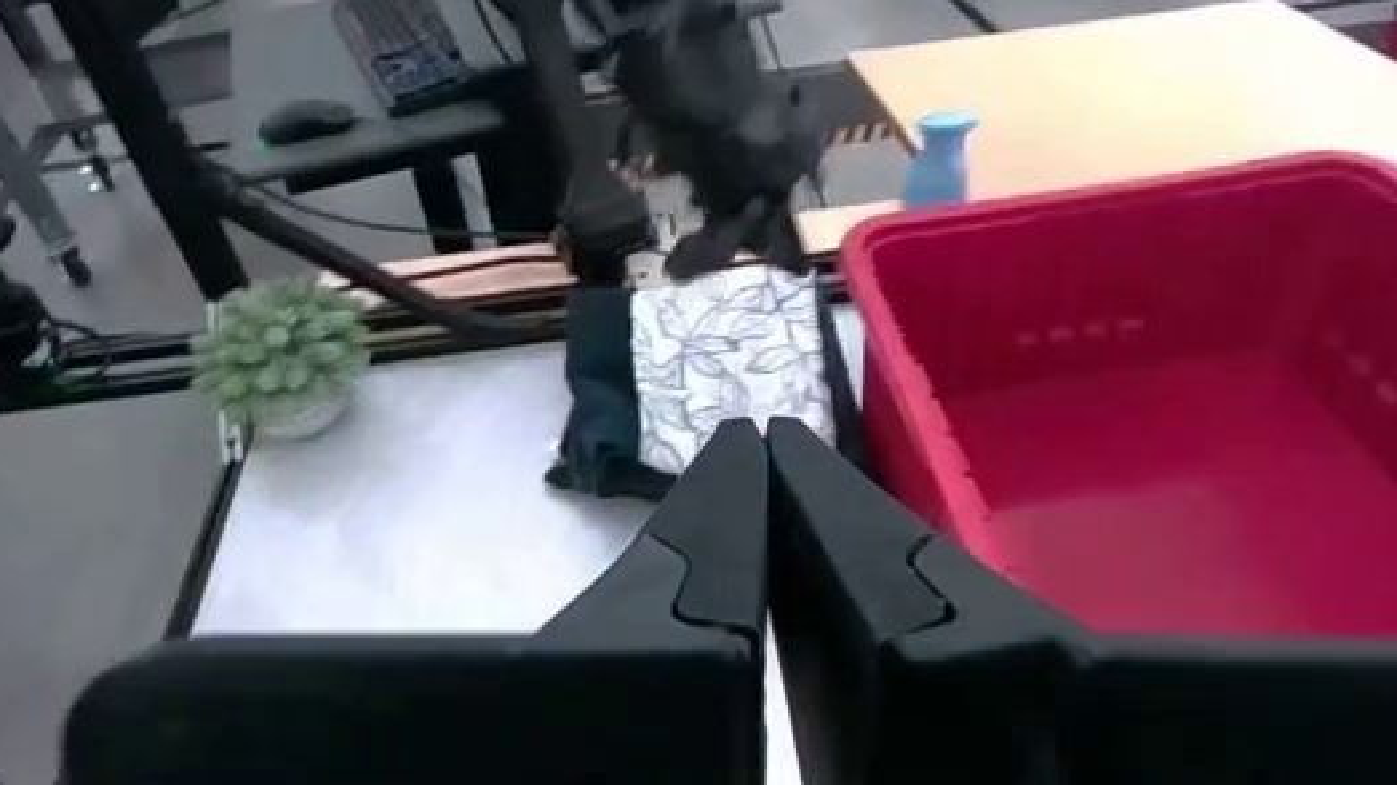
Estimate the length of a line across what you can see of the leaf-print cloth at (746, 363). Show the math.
True span ≈ 16.2 cm
Endpoints: (636, 379), (822, 353)
Span in the image = sqrt((822 - 636)^2 + (379 - 353)^2) = 188 px
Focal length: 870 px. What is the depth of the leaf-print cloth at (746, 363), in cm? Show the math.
Distance from the camera = focal length * true span / span in the image = 870 * 16.2 / 188 = 75.0 cm
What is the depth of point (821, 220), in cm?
100.4
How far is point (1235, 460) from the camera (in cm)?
71.8
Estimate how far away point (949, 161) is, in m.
0.766
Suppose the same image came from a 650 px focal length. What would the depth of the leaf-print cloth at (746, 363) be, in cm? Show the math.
Distance from the camera = focal length * true span / span in the image = 650 * 16.2 / 188 = 56.0 cm
